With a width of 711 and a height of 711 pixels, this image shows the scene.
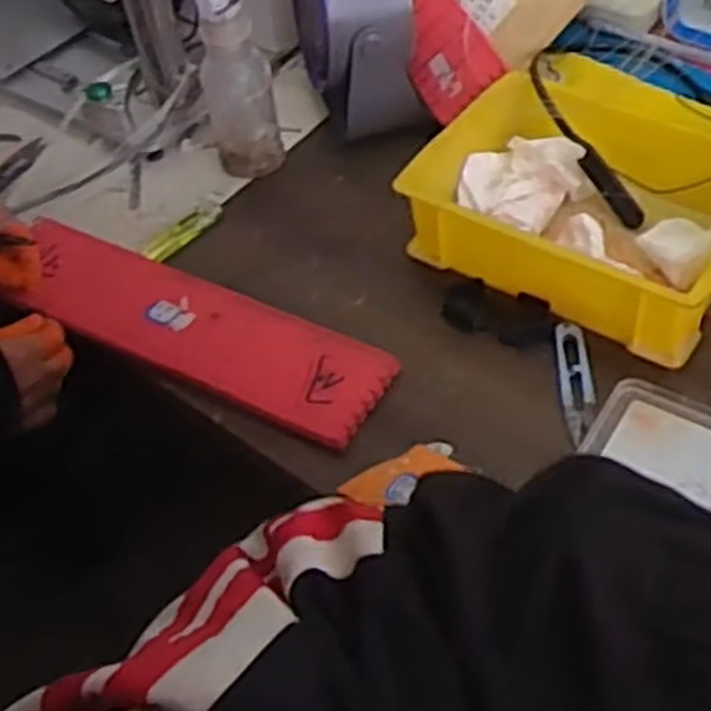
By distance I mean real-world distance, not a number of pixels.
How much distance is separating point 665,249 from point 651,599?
443 millimetres

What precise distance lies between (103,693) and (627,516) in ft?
0.579

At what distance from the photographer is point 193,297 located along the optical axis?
74.2 cm

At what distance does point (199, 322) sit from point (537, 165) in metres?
0.294

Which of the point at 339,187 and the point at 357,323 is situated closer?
the point at 357,323

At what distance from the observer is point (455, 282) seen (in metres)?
0.717

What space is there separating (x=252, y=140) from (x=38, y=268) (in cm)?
20.2

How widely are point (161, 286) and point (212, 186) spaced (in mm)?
144

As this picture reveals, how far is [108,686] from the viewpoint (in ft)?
1.006

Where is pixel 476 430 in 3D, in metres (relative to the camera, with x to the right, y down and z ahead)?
(0.082, 0.051, 0.641)

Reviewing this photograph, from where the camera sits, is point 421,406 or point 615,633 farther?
point 421,406

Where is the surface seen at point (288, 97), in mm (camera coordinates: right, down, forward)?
(-61, -239, 883)

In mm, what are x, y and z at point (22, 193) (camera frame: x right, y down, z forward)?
(-280, -137, 825)

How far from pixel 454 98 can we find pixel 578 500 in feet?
1.788

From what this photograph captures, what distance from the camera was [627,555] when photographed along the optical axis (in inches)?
12.04

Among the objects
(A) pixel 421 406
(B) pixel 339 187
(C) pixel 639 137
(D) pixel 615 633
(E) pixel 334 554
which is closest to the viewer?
(D) pixel 615 633

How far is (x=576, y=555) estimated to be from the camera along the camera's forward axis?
12.08 inches

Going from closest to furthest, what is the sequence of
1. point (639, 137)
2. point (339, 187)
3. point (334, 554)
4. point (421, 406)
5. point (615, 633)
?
point (615, 633) < point (334, 554) < point (421, 406) < point (639, 137) < point (339, 187)

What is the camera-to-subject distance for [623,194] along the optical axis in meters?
0.733

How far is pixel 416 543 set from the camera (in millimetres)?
339

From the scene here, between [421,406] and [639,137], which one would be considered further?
[639,137]

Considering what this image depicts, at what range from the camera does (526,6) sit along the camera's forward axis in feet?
2.688

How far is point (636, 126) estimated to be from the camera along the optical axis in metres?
0.727
